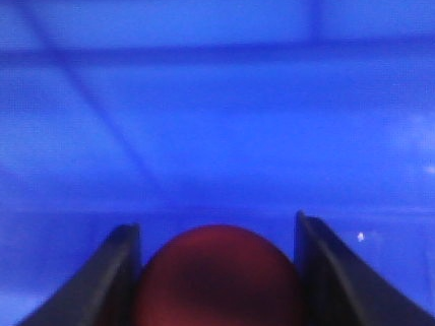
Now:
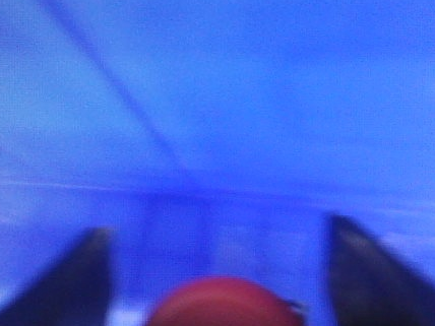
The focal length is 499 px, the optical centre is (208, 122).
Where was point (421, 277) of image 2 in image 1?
on the gripper
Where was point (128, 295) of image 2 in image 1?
hidden
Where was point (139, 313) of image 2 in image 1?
hidden
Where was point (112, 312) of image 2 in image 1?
hidden
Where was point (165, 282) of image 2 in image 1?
hidden
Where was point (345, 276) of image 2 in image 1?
on the gripper
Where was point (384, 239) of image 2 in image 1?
on the gripper
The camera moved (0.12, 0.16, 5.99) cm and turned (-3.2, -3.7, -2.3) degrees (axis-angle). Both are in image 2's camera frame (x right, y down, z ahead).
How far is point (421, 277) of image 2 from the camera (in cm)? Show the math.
Match in image 1: it moves with the camera, so can't triangulate
Estimated depth ≈ 8.7 cm
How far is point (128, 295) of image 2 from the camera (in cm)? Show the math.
Match in image 1: hidden, so can't triangulate
Estimated depth ≈ 18.1 cm
